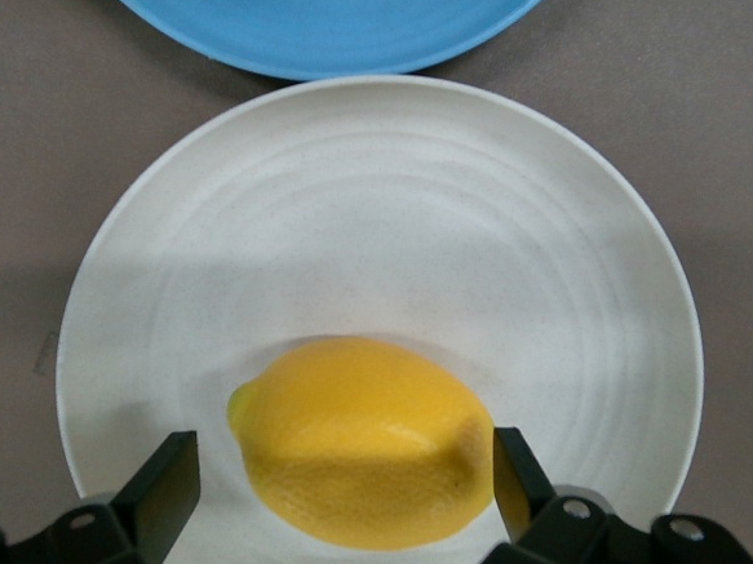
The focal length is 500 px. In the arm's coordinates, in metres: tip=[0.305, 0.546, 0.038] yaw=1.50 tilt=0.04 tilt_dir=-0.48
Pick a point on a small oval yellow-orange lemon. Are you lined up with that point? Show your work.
Small oval yellow-orange lemon: at (363, 442)
Spot straight below the gripper: (346, 438)
Error right in the image ≈ 0.007 m
Error up in the image ≈ 0.012 m
Image right, in the arm's axes = (cos(yaw), sin(yaw)) = (cos(1.50), sin(1.50)) = (0.071, 0.997)
Image up, in the arm's axes = (-sin(yaw), cos(yaw)) = (-0.997, 0.071)
Move = error right · image right + error up · image up = 0.007 · (0.071, 0.997) + 0.012 · (-0.997, 0.071) = (-0.011, 0.008) m
Target = tip + move = (0.305, 0.546) + (-0.011, 0.008) = (0.294, 0.554) m
Distance to move = √((-0.011)² + 0.008²) = 0.014 m
Lined up (within 0.02 m)? 0.014 < 0.02, so yes
